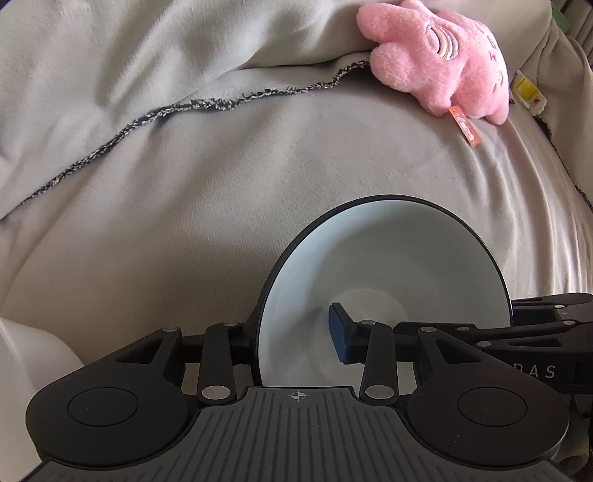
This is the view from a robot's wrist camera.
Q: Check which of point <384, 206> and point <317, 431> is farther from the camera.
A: point <384, 206>
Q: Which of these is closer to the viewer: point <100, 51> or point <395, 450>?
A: point <395, 450>
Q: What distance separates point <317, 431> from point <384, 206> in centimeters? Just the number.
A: 11.1
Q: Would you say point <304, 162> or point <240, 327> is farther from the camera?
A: point <304, 162>
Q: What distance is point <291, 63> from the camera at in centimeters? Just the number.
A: 23.2
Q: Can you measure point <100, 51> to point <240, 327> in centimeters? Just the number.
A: 22.1
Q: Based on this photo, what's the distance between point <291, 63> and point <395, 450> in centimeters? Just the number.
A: 29.3
